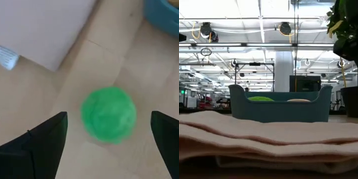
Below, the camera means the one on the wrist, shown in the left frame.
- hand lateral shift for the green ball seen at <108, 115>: 1 millimeter right
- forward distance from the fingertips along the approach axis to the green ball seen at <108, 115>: 9 millimeters
